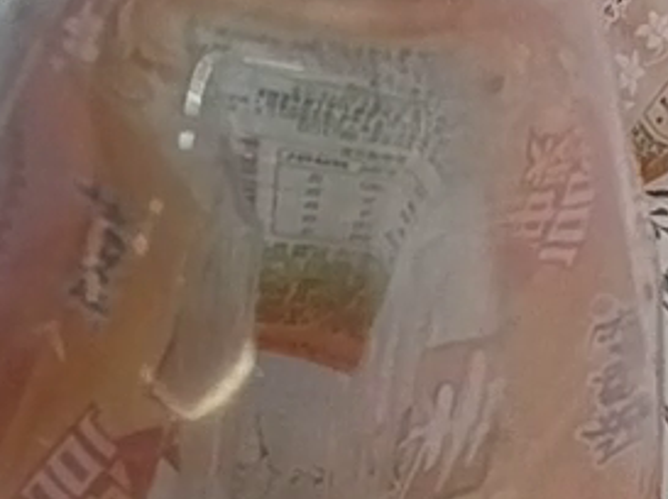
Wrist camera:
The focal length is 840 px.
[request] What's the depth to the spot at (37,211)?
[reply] ~23.9 centimeters.
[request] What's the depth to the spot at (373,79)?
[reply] ~27.3 centimeters.
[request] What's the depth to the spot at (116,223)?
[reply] ~23.9 centimeters.
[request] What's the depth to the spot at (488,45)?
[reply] ~26.6 centimeters.
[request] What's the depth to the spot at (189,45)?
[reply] ~27.5 centimeters.
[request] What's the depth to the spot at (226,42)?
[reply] ~27.7 centimeters.
